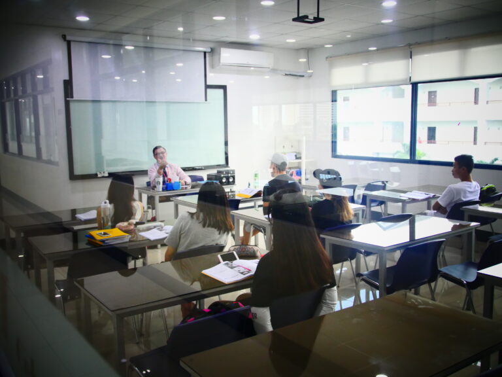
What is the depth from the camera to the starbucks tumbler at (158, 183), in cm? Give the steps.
Edge pixels: (159, 175), (158, 191)
Real span parallel to the image plane ≈ 21.7 cm
Apparent span = √((159 - 158)² + (191 - 175)²) = 16 px
Focal length ≈ 490 px
Depth = focal length · real span / apparent span = 490 · 21.7 / 16 = 664.6 cm
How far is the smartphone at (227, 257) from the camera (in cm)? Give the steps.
Edge pixels: (218, 259), (237, 254)
Real span parallel to the image plane ≈ 12.5 cm
Apparent span = √((237 - 218)² + (259 - 254)²) = 20 px
Depth = focal length · real span / apparent span = 490 · 12.5 / 20 = 306.2 cm
